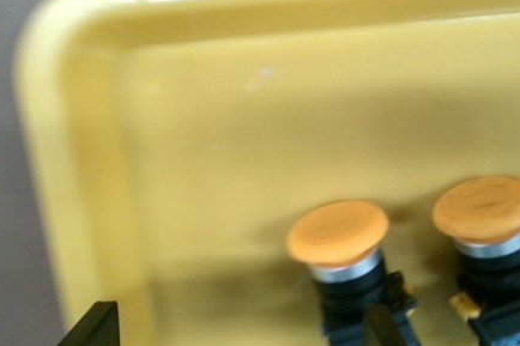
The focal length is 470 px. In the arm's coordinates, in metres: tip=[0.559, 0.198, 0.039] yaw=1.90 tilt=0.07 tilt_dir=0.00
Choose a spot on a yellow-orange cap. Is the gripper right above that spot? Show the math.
Yellow-orange cap: pixel (340, 232)
Spot straight below the gripper: (252, 269)
Gap right in the picture ≈ 0.036 m
Gap up in the picture ≈ 0.025 m
Picture right, in the arm's axes = (cos(yaw), sin(yaw)) = (cos(1.90), sin(1.90)) = (-0.323, 0.946)
Picture up, in the arm's axes = (-sin(yaw), cos(yaw)) = (-0.946, -0.323)
Move = gap right × picture right + gap up × picture up = 0.036 × (-0.323, 0.946) + 0.025 × (-0.946, -0.323) = (-0.035, 0.026) m
Goal = tip + move = (0.559, 0.198) + (-0.035, 0.026) = (0.524, 0.224) m
Length of the move = √((-0.035)² + 0.026²) = 0.044 m
Lined up (within 0.02 m)? 0.044 ≥ 0.02, so no
